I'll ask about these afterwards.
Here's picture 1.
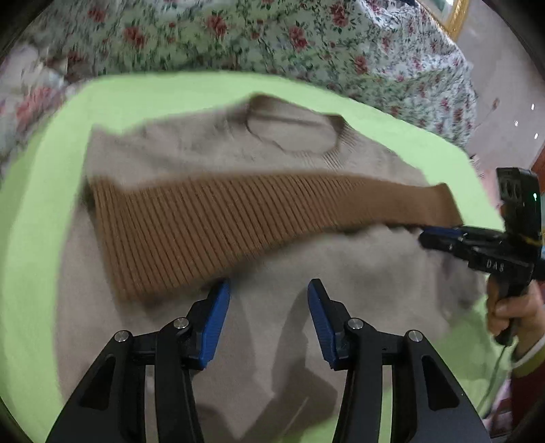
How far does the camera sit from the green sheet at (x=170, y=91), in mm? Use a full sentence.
The green sheet at (x=170, y=91) appears at a camera distance of 227 mm.
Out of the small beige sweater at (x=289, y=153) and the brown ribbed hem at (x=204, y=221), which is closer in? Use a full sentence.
Between the small beige sweater at (x=289, y=153) and the brown ribbed hem at (x=204, y=221), the one that comes first in depth is the brown ribbed hem.
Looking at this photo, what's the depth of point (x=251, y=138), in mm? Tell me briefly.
The camera sees point (x=251, y=138) at a depth of 213 mm.
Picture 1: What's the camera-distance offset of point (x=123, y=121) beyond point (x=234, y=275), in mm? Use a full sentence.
From the camera, point (x=123, y=121) is more distant than point (x=234, y=275) by 67 mm.
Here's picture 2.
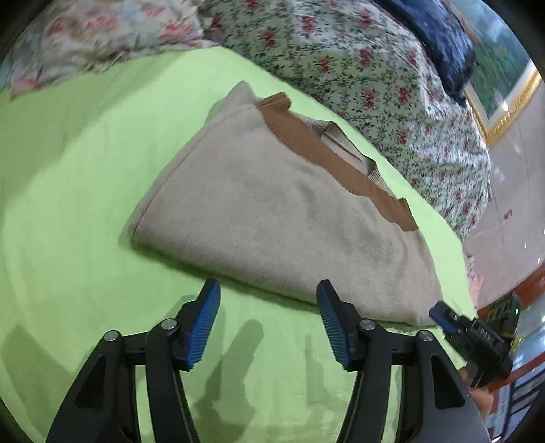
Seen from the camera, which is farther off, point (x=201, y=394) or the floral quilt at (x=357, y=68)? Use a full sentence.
Ranking point (x=201, y=394) and the floral quilt at (x=357, y=68) by depth, the farther comes out as the floral quilt at (x=357, y=68).
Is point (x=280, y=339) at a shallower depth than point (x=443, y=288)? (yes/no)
yes
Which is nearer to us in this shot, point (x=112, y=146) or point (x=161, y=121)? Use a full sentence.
Between point (x=112, y=146) and point (x=161, y=121), the lens is nearest to point (x=112, y=146).
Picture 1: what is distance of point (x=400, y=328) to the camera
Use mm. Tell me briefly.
Point (x=400, y=328) is at a depth of 133 mm.
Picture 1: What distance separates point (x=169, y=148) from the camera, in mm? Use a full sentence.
The estimated depth of point (x=169, y=148) from the camera is 159 mm.
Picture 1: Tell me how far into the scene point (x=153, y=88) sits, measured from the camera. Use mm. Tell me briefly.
Along the camera's viewing axis, point (x=153, y=88) is 222 mm out.
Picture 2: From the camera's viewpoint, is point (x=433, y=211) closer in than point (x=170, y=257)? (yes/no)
no
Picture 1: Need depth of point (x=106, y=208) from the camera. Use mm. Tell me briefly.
Point (x=106, y=208) sits 99 mm from the camera.
